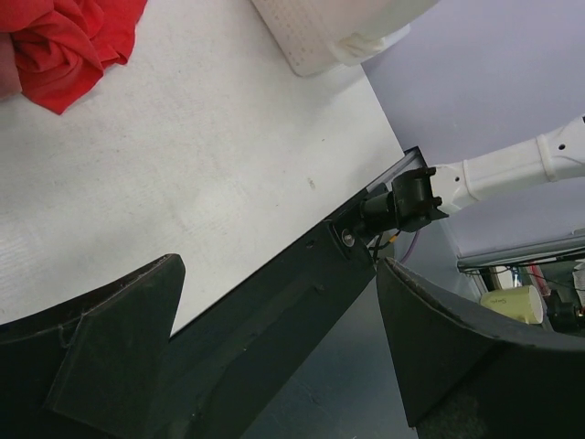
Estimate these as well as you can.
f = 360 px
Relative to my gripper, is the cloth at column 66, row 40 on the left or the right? Aligning the TCP with the cloth at column 66, row 40 requires a shift to the left.
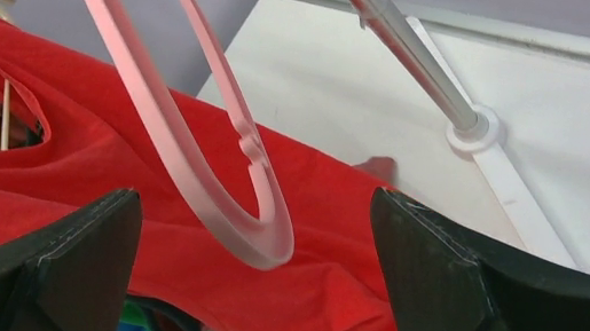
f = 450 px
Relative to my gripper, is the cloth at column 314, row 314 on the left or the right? Aligning the TCP with the cloth at column 314, row 314 requires a shift to the right.
